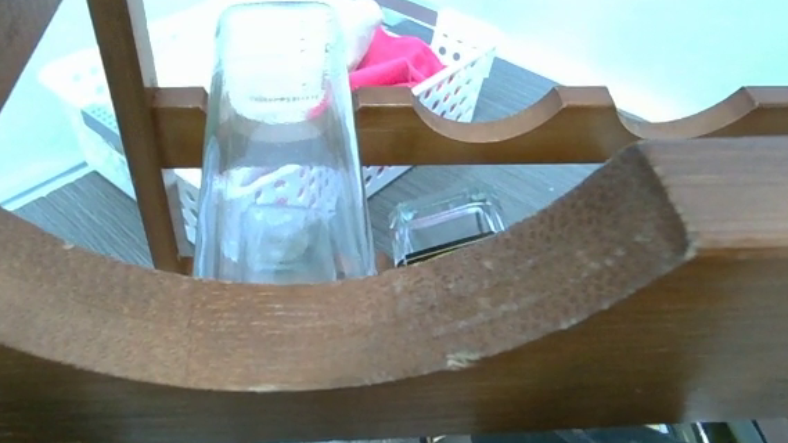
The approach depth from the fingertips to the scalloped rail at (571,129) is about 15.5 centimetres.
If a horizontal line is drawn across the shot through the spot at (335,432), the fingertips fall above it.
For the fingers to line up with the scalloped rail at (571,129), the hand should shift 12.0 centimetres to the right.
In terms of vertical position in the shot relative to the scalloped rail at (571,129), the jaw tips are further down.
